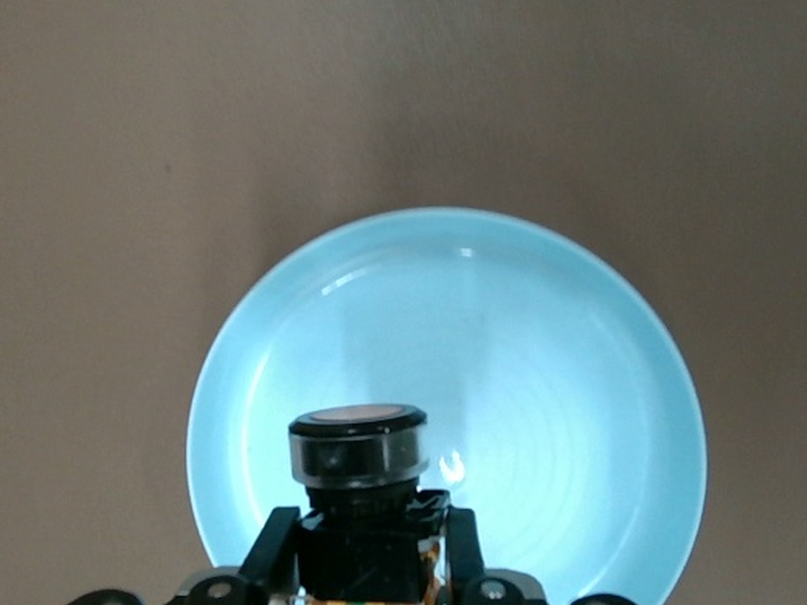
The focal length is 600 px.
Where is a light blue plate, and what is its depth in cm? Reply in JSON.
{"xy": [474, 317], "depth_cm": 22.0}
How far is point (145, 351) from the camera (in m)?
0.240
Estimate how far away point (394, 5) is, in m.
0.218
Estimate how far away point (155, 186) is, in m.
0.232
